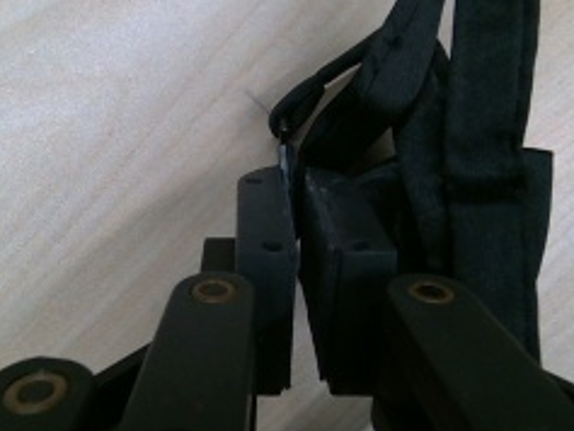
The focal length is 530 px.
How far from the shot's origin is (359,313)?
0.083 m

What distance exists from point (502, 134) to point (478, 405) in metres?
0.062

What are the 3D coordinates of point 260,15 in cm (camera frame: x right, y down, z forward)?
(-0.6, -4.5, 11.9)

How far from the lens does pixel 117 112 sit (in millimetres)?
114

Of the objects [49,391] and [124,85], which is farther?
[124,85]

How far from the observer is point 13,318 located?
0.361 ft

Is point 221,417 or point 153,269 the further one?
point 153,269

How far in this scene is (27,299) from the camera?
11.0 centimetres

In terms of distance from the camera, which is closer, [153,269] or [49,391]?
[49,391]

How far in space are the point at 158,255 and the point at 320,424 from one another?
0.172 feet

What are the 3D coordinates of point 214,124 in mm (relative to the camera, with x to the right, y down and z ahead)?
(-16, -20, 117)

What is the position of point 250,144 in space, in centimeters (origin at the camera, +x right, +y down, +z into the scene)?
(-0.8, -1.6, 11.8)

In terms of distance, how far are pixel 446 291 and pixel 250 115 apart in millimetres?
61

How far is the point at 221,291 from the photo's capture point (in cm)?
7.8

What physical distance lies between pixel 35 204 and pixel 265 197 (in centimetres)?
5.3

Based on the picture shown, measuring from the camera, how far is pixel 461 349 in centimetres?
6.5

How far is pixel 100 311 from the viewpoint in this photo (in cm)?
11.3

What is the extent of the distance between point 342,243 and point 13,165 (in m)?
0.075

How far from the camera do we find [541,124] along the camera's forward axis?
5.03 inches

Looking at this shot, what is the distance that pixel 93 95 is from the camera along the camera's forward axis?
0.372 ft

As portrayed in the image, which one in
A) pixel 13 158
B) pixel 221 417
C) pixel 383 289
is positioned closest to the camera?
pixel 221 417

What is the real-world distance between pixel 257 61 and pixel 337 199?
0.043 m

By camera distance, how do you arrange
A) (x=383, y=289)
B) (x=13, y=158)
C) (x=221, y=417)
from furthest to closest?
(x=13, y=158) → (x=383, y=289) → (x=221, y=417)
